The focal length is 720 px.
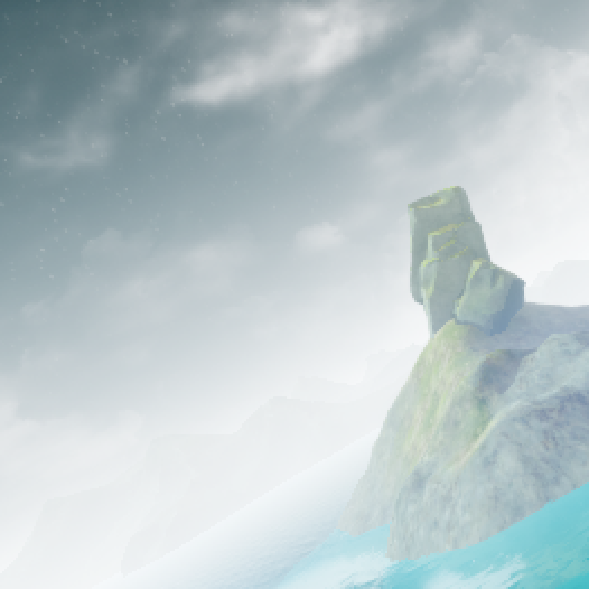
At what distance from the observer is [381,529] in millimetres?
63724

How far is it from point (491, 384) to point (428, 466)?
7.08m

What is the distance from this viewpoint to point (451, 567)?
40.9m

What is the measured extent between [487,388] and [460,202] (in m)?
30.3

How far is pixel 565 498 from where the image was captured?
3816 cm

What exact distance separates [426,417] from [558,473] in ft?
84.8

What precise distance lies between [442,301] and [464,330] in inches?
224

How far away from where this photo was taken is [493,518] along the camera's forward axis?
132 ft

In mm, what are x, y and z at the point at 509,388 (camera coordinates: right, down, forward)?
(15228, 6458, 49118)

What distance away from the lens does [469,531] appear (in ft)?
135

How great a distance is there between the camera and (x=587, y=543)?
3402 centimetres

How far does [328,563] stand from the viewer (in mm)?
70137

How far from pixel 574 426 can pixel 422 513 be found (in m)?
11.2

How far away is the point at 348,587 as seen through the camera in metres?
62.1

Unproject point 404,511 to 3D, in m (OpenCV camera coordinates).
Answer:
(7.59, 13.93, 48.17)

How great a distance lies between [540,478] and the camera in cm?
3978

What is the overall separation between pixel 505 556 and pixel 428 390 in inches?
1182

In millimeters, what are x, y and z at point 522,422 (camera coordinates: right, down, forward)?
(14047, 7634, 42760)
